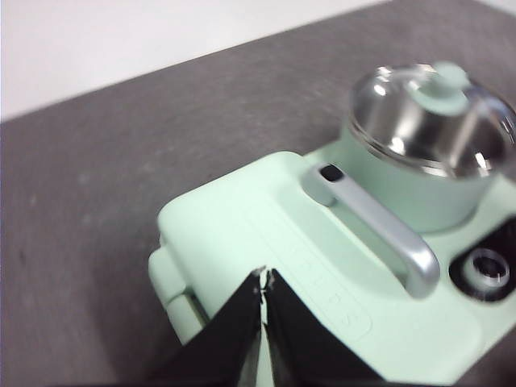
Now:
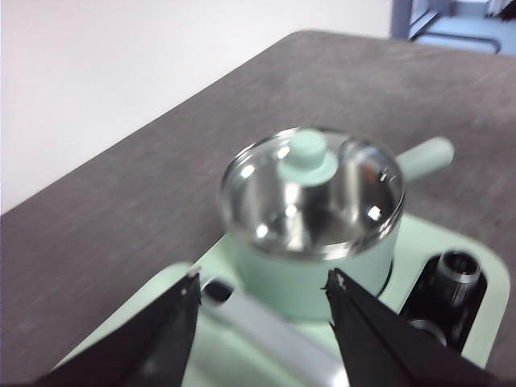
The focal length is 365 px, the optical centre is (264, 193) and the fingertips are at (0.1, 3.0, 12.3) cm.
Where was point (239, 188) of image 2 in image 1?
[368, 100]
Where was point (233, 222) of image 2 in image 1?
[355, 125]
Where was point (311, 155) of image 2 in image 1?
[447, 86]
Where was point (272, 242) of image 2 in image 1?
[387, 147]
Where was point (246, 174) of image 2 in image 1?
[378, 89]
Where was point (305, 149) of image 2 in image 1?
[445, 78]
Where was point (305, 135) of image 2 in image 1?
[449, 66]
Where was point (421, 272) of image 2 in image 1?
[504, 224]
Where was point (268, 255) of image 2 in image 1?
[381, 155]
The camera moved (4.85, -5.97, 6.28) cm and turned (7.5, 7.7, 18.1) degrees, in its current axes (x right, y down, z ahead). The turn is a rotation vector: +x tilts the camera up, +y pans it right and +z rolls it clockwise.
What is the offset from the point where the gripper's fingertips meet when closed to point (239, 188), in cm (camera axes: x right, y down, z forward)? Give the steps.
Match in image 1: (368, 100)
Lens distortion: small
With the camera's turn undone = (368, 100) rotated by (-7.5, -7.7, -18.1) degrees = (291, 132)
Shift in y = 132 - 188 = -56 px
Pixels from centre = 132 - 193 = -61 px
Depth = (focal length × move down - pixels from centre × move ahead) / shift = (365 × (-5.97) - (-61) × 6.28) / (-56) = (-2179.05 - (-383.08)) / (-56) = -1795.97 / (-56) = 32.1 cm
Right of the camera = (x - centre x) × depth / focal length = (239 - 264) × 32.1 / 365 = -2.2 cm
Down from the camera = (y - centre y) × depth / focal length = (188 - 193) × 32.1 / 365 = -0.4 cm
From the fingertips = (right, down, depth) - fingertips = (-2.2, -0.4, 32.1) - (0.1, 3.0, 12.3) = (-2.3, -3.4, 19.8) cm
Between the fingers? no
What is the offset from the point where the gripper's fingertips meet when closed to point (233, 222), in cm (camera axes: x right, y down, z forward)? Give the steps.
Match in image 1: (355, 125)
Lens distortion: small
With the camera's turn undone = (355, 125) rotated by (-7.5, -7.7, -18.1) degrees = (287, 157)
Shift in y = 157 - 222 = -65 px
Pixels from centre = 157 - 193 = -36 px
Depth = (focal length × move down - pixels from centre × move ahead) / shift = (365 × (-5.97) - (-36) × 6.28) / (-65) = (-2179.05 - (-226.08)) / (-65) = -1952.97 / (-65) = 30.0 cm
Right of the camera = (x - centre x) × depth / focal length = (233 - 264) × 30.0 / 365 = -2.5 cm
Down from the camera = (y - centre y) × depth / focal length = (222 - 193) × 30.0 / 365 = 2.4 cm
From the fingertips = (right, down, depth) - fingertips = (-2.5, 2.4, 30.0) - (0.1, 3.0, 12.3) = (-2.6, -0.6, 17.7) cm
Between the fingers? no
